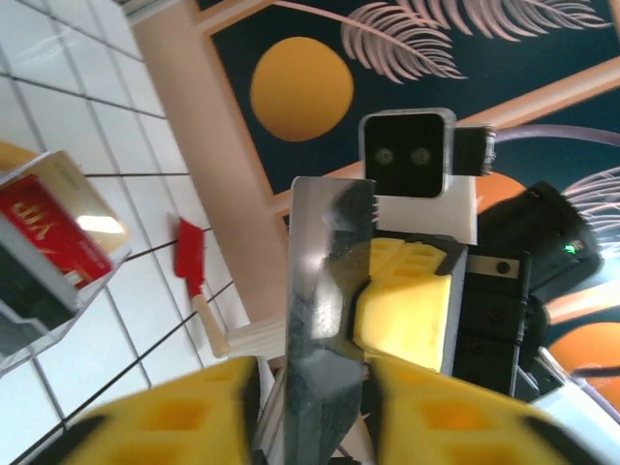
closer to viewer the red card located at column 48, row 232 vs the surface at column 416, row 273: the surface at column 416, row 273
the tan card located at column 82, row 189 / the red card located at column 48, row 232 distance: 45 millimetres
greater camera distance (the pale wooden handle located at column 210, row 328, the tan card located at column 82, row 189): the pale wooden handle
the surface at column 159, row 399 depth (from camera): 70 millimetres
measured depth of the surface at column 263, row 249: 724 millimetres
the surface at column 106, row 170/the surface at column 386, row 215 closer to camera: the surface at column 386, row 215
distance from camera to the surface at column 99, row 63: 510 millimetres
